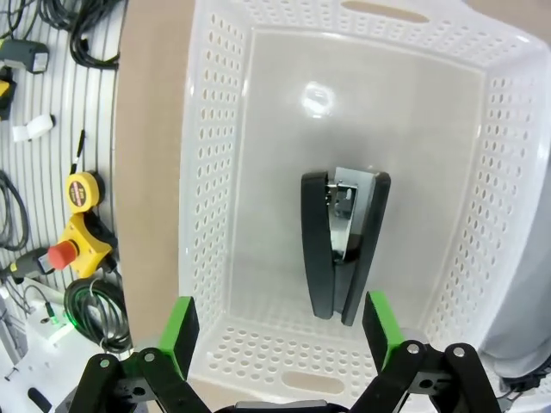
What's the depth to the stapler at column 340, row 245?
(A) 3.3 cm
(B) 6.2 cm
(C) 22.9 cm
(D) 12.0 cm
(C) 22.9 cm
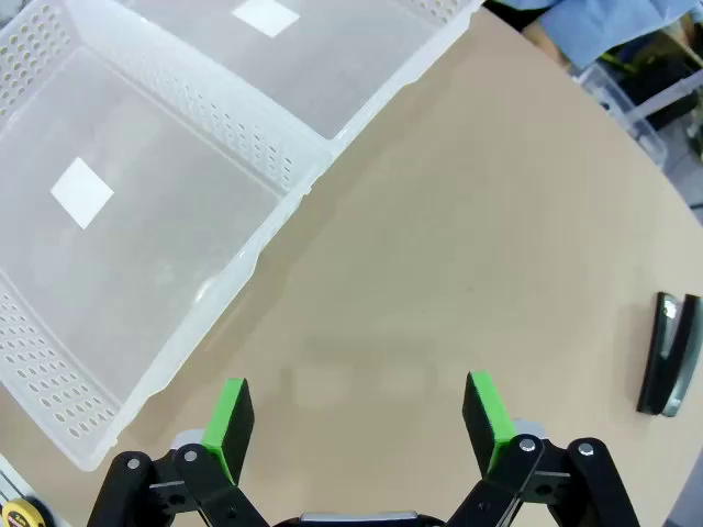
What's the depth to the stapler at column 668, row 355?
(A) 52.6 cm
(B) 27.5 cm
(B) 27.5 cm
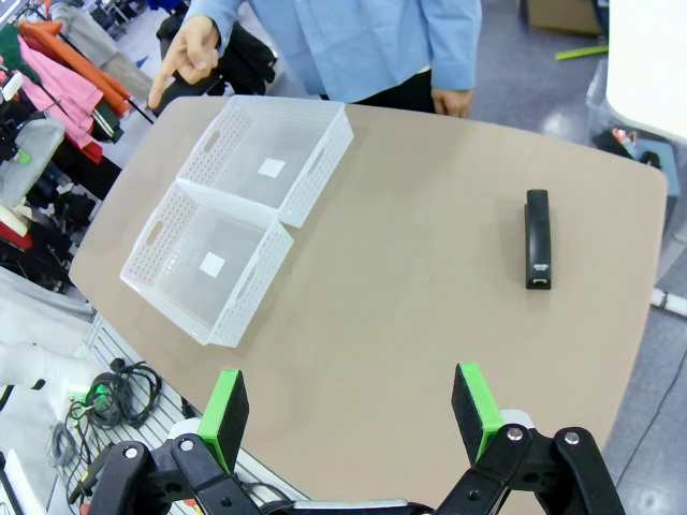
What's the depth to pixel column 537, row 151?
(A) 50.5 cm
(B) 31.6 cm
(A) 50.5 cm
